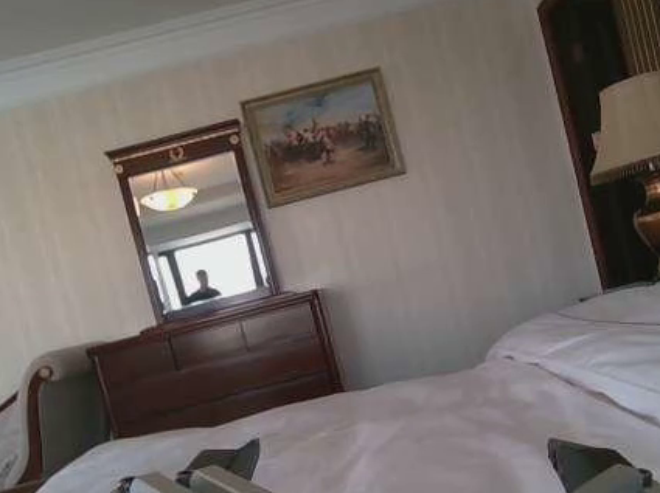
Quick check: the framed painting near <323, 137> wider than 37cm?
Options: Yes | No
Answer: Yes
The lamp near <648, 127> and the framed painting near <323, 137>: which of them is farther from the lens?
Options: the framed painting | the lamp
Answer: the framed painting
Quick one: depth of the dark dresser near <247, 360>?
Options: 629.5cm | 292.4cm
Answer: 292.4cm
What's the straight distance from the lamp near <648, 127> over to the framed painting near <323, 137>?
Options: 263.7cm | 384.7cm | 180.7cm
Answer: 180.7cm
